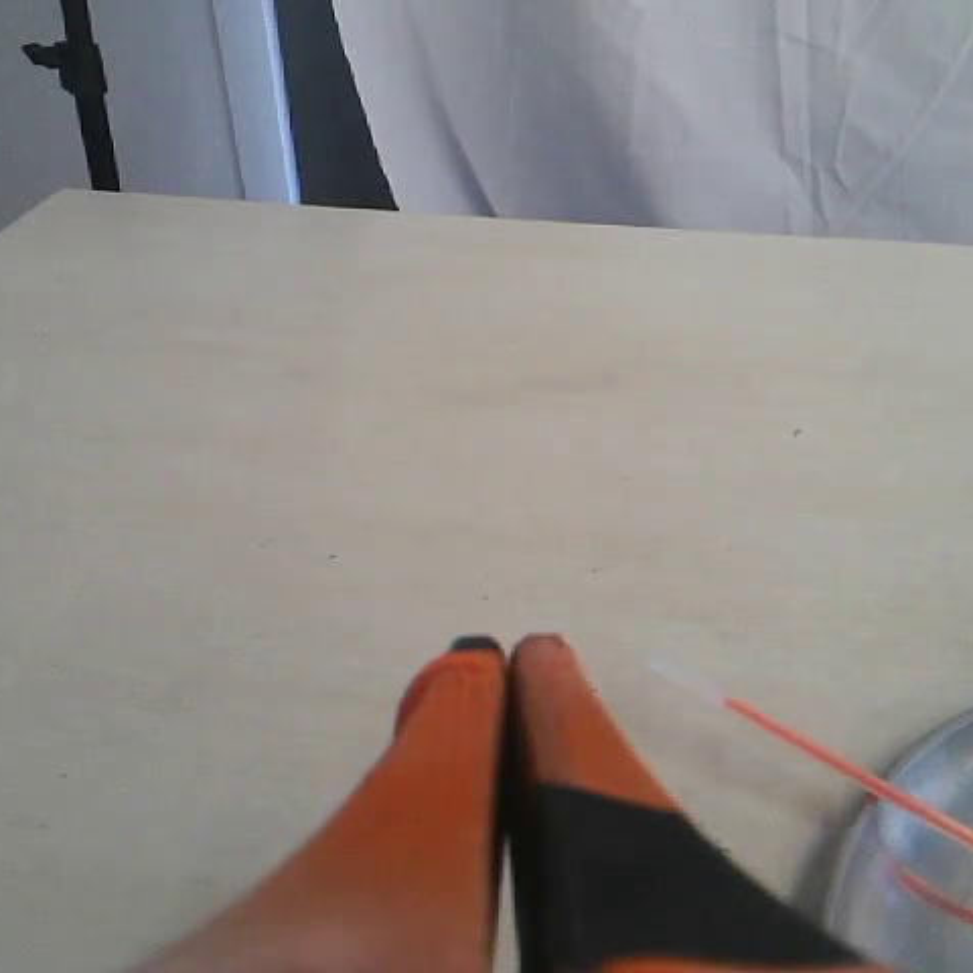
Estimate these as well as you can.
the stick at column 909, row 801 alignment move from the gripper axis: 117 mm to the right, 129 mm down
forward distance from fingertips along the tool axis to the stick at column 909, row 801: 137 mm
